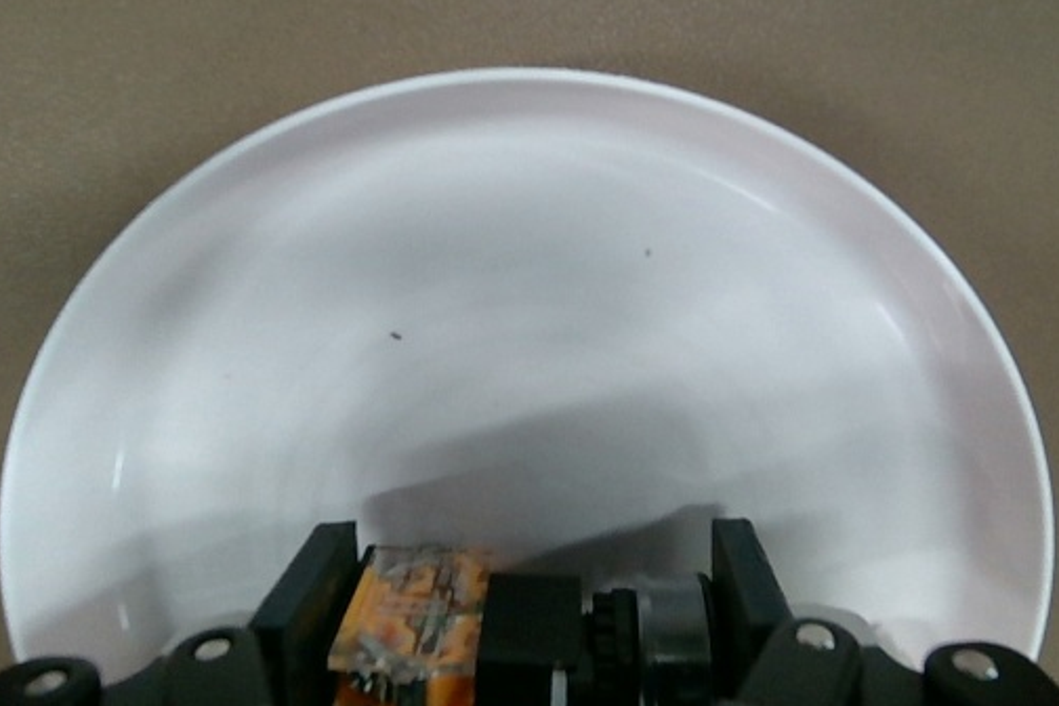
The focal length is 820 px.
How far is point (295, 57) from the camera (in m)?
0.14
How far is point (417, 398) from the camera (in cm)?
15.2
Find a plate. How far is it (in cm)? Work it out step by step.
Position in the image: (547, 316)
Edges: (31, 377), (1012, 359)
Apparent span = √((1012 − 31)² + (377 − 359)²) = 981 px
Real span ≈ 16.2 cm
Depth = focal length × real span ÷ apparent span = 820 × 16.2 ÷ 981 = 13.5 cm
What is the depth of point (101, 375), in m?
0.14
